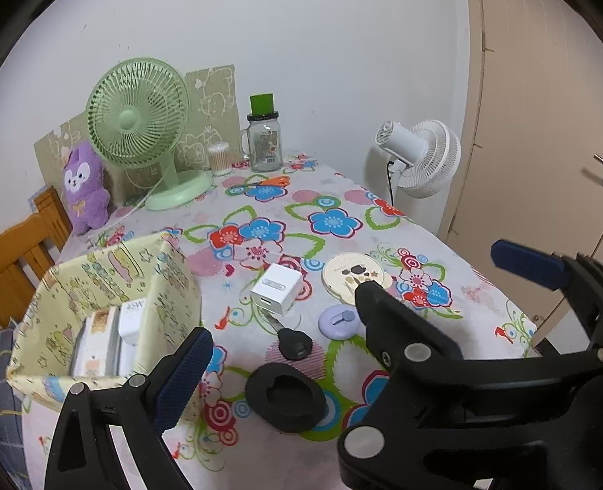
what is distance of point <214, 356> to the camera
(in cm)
Around 21.0 centimeters.
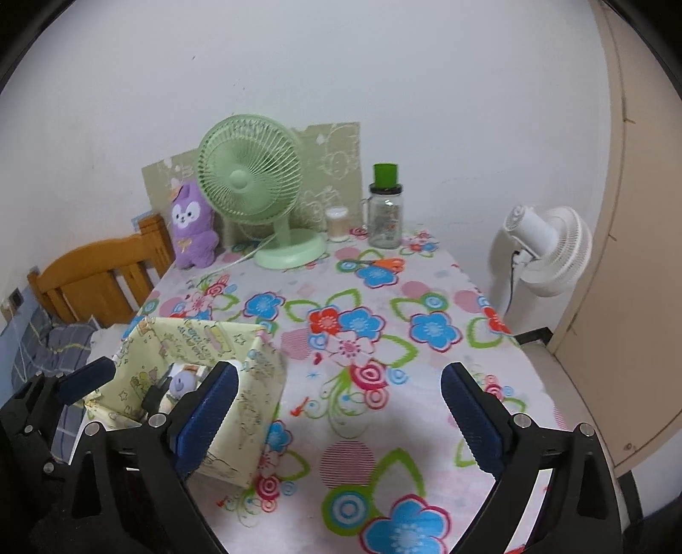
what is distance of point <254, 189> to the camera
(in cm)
Around 40.9 centimeters.
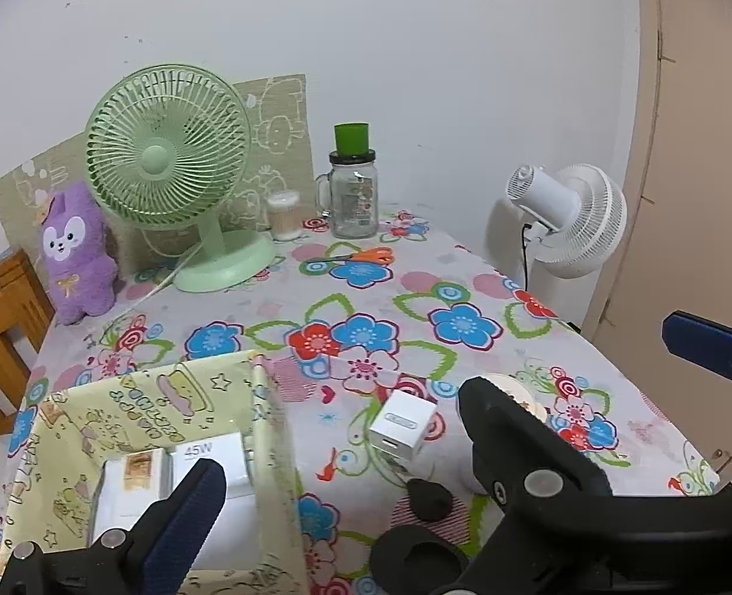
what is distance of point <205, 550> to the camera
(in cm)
Around 19.3 centimeters.
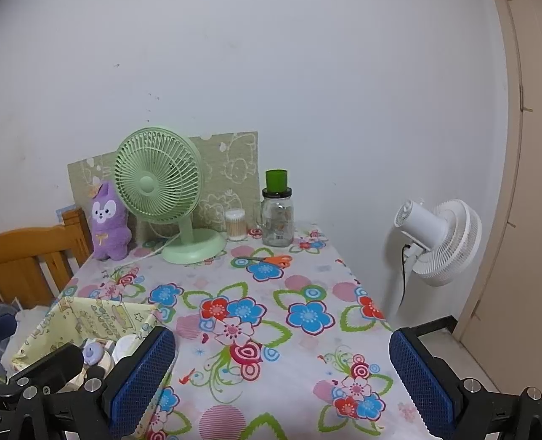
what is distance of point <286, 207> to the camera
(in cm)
Around 62.5 centimeters.
